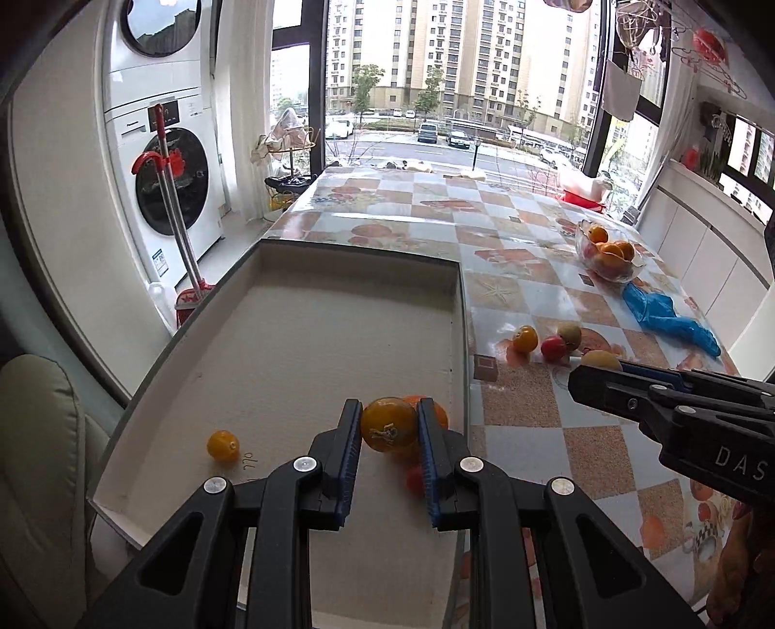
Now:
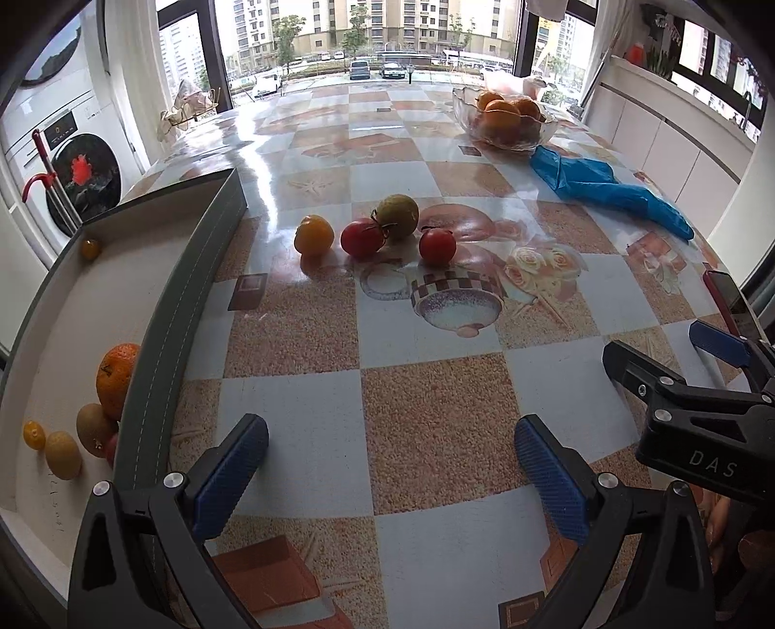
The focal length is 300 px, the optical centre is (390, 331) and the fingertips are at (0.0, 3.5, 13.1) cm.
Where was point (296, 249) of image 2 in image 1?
[512, 345]
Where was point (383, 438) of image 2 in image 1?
[576, 464]
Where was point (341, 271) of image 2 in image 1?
[541, 367]
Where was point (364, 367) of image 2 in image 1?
[564, 427]
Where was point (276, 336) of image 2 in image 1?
[514, 402]
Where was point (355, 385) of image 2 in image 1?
[561, 436]
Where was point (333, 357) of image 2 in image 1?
[548, 419]
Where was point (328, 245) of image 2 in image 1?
[534, 348]
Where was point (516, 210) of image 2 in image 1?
[620, 337]
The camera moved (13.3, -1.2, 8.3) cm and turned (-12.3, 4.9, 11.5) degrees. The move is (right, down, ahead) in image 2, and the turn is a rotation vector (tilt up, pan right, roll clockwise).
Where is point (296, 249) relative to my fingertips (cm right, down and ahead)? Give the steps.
In image 1: (512, 345)
Lens distortion: too large to triangulate
Depth by eye ≈ 15.8 cm
Right of the camera ≈ -5.3 cm
Down from the camera ≈ -4.6 cm
Offset = (right, down, depth) − fingertips = (-5.3, -4.6, 15.8) − (0.0, 3.5, 13.1) = (-5.3, -8.1, 2.7) cm
If I closed now, would that point be between the fingertips? no
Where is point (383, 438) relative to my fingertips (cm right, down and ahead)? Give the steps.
In image 1: (576, 464)
Lens distortion: too large to triangulate
Depth by eye ≈ 11.1 cm
Right of the camera = (x − centre x) × depth / focal length = (383 − 390) × 11.1 / 300 = -0.3 cm
Down from the camera = (y − centre y) × depth / focal length = (438 − 331) × 11.1 / 300 = 4.0 cm
Offset = (right, down, depth) − fingertips = (-0.3, 4.0, 11.1) − (0.0, 3.5, 13.1) = (-0.3, 0.5, -2.0) cm
If I closed now, would that point be between the fingertips? yes
